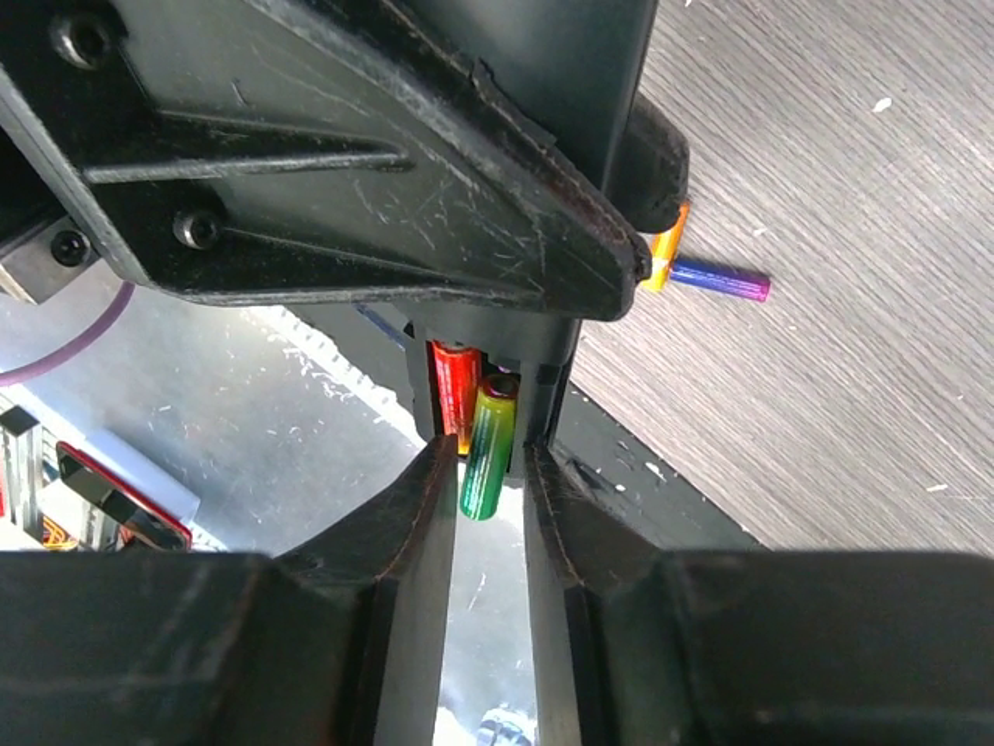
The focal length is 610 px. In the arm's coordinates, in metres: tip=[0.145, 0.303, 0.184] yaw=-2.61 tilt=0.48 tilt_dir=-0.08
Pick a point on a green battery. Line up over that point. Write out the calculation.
Green battery: at (491, 442)
Going straight down, the gripper lands at: (487, 446)
Offset right in the picture ~ 0.003 m
Offset up in the picture ~ 0.007 m
Picture right, in the arm's axes = (cos(yaw), sin(yaw)) = (cos(-2.61), sin(-2.61)) = (-0.862, -0.507)
Picture up, in the arm's axes = (-sin(yaw), cos(yaw)) = (0.507, -0.862)
Move = offset right * picture right + offset up * picture up = 0.003 * (-0.862, -0.507) + 0.007 * (0.507, -0.862) = (0.001, -0.008) m
Target = tip + move = (0.145, 0.303) + (0.001, -0.008) = (0.146, 0.295) m
Distance to move = sqrt(0.001**2 + (-0.008)**2) = 0.008 m
Lined up before moving (within 0.02 m)? 0.008 < 0.02, so yes
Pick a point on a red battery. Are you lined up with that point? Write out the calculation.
Red battery: at (457, 364)
Going straight down, the gripper lands at: (487, 446)
Offset right in the picture ~ -0.003 m
Offset up in the picture ~ 0.028 m
Picture right, in the arm's axes = (cos(yaw), sin(yaw)) = (cos(-2.61), sin(-2.61)) = (-0.862, -0.507)
Picture up, in the arm's axes = (-sin(yaw), cos(yaw)) = (0.507, -0.862)
Move = offset right * picture right + offset up * picture up = -0.003 * (-0.862, -0.507) + 0.028 * (0.507, -0.862) = (0.017, -0.023) m
Target = tip + move = (0.145, 0.303) + (0.017, -0.023) = (0.162, 0.280) m
Distance to move = sqrt(0.017**2 + (-0.023)**2) = 0.029 m
Lined up (within 0.02 m)? 0.029 >= 0.02, so no
